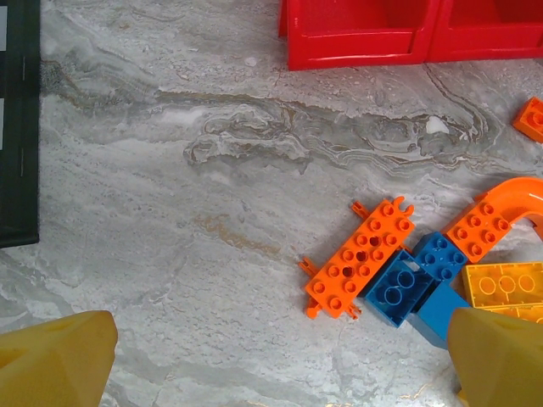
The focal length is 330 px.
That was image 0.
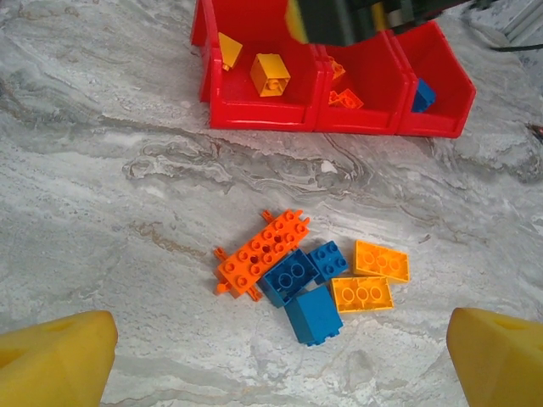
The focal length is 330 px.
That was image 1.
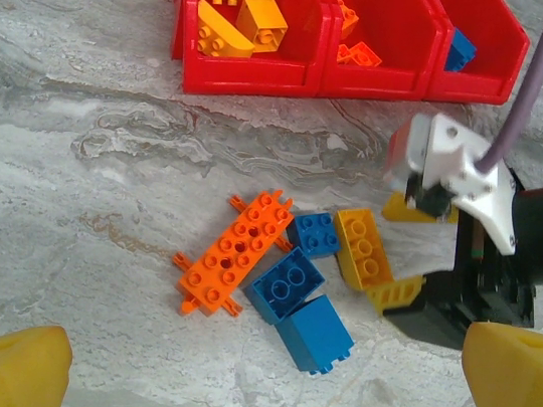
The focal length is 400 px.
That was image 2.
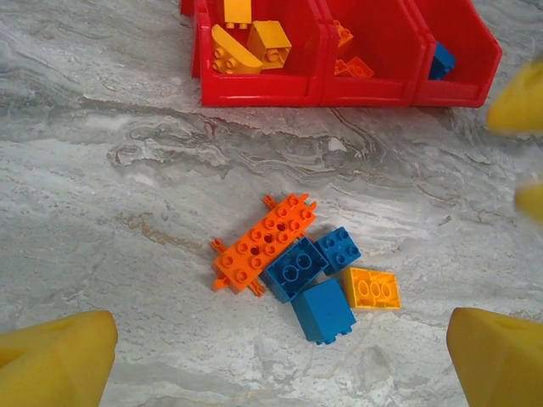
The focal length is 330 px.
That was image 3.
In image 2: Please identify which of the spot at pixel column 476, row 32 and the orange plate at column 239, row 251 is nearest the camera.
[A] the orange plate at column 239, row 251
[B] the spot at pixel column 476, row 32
A
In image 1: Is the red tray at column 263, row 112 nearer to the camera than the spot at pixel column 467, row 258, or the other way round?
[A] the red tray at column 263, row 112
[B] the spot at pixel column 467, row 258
A
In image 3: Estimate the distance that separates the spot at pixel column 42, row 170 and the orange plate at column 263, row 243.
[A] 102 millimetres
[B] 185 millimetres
B
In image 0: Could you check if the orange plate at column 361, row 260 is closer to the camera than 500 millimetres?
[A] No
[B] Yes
B
